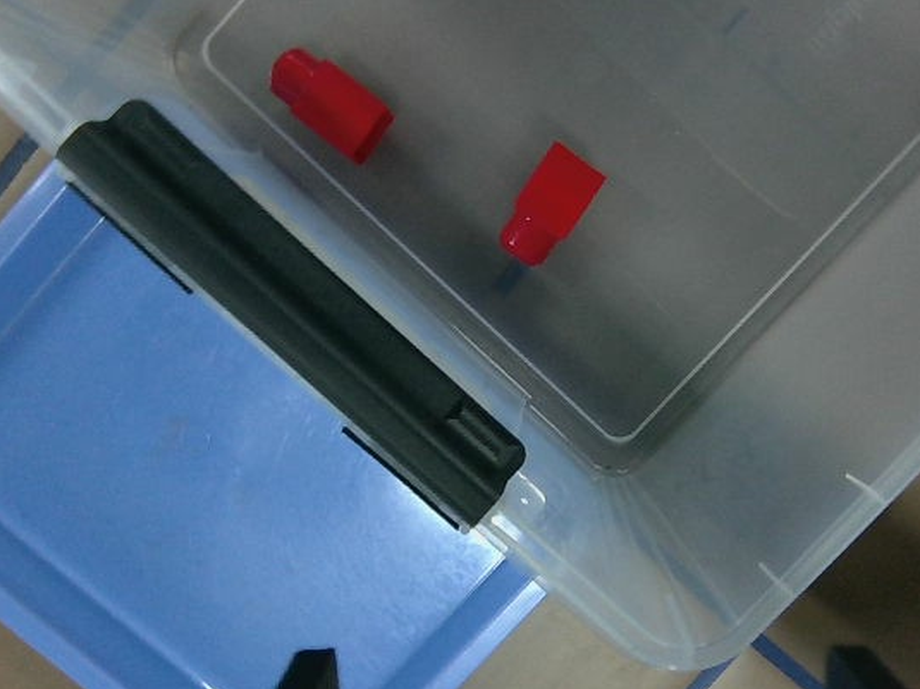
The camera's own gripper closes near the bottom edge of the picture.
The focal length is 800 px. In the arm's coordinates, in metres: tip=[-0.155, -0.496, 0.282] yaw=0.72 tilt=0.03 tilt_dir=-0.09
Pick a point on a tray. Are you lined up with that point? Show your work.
Tray: at (176, 471)
Spot straight below the gripper: (537, 415)
Gap right in the image ~ -0.198 m
Gap up in the image ~ -0.032 m
Image right, in the arm's axes = (cos(yaw), sin(yaw)) = (cos(0.72), sin(0.72)) = (0.752, 0.659)
Image up, in the arm's axes = (-sin(yaw), cos(yaw)) = (-0.659, 0.752)
Move = gap right * image right + gap up * image up = -0.198 * (0.752, 0.659) + (-0.032) * (-0.659, 0.752) = (-0.128, -0.155) m
Goal = tip + move = (-0.155, -0.496) + (-0.128, -0.155) = (-0.283, -0.651) m
Distance to move = sqrt((-0.128)**2 + (-0.155)**2) = 0.201 m
Lined up (within 0.02 m)? 0.201 >= 0.02, so no
